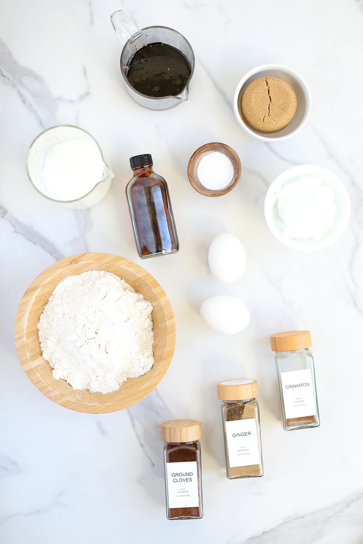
The distance between the lens and the white ceramic bowl at pixel 338,203 is 56 cm.
Looking through the camera, the spice jar at pixel 183,468 is about 55 cm away.
The wooden bowl at pixel 44,368 appears at a camera distance of 54 cm.
The glass pitcher of milk appears at a camera distance of 54 cm.
The glass measuring cup at pixel 146,39 is at a depth of 56 cm.
